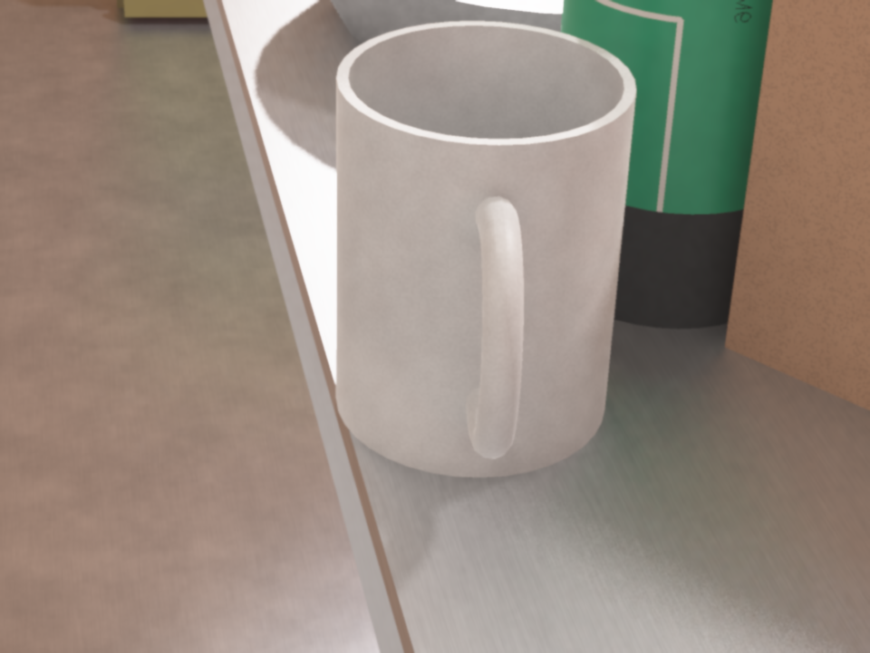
Estimate the true distance between pixel column 345, row 17 and the mug at column 439, row 228. I need it in centimetres.
30.2 cm
Which object lies further away from the lens, pixel column 656, row 168 or pixel column 613, row 146?
pixel column 656, row 168
distance from camera to the mug at column 439, row 228? I need it in centimetres.
43.8 cm
Can you tell if pixel column 208, row 345 is closer to the camera than pixel column 454, row 200?
no
Which sits closer to the camera, pixel column 345, row 17 or pixel column 760, row 323, in this frame?
pixel column 760, row 323
Pixel column 430, row 125 — depth? I need it in centimetres.
50.0 cm
